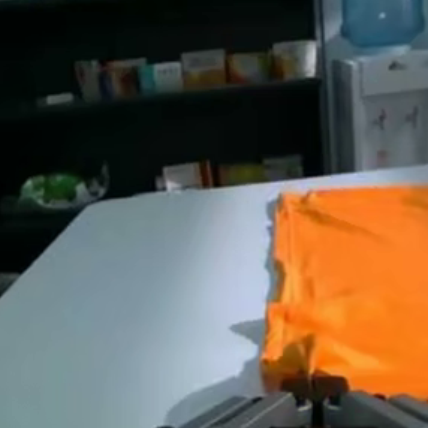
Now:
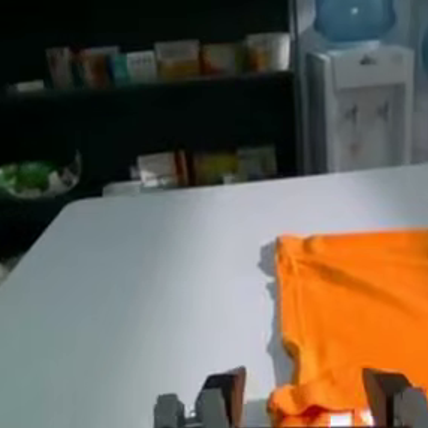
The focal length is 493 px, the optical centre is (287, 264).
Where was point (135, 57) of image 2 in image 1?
[162, 68]
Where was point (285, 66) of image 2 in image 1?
[311, 73]
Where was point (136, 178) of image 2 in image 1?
[162, 189]
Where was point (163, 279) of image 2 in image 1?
[180, 276]
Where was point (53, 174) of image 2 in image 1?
[80, 185]
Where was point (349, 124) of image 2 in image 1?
[377, 131]
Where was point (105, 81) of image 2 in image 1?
[132, 92]
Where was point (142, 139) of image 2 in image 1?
[169, 151]
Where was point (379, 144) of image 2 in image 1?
[408, 150]
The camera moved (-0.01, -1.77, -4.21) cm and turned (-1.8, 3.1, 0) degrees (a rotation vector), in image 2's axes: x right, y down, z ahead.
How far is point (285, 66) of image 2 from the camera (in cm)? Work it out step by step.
In image 1: (311, 73)
Lens distortion: small
Without the rotation = (311, 73) rotated by (1.8, -3.1, 0) degrees = (284, 55)
Disparity in y = 55 - 66 = -11 px
Pixels from centre = 55 - 264 = -209 px
Depth = (focal length * move down - pixels from centre * move ahead) / disparity = (493 * (-1.77) - (-209) * (-4.21)) / (-11) = (-872.61 - 879.89) / (-11) = -1752.5 / (-11) = 159.3 cm
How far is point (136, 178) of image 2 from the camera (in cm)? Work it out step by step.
In image 1: (162, 189)
Lens distortion: small
Without the rotation = (162, 189) rotated by (1.8, -3.1, 0) degrees = (132, 172)
Disparity in y = 172 - 178 = -6 px, too small to triangulate
Depth ~ 187.3 cm
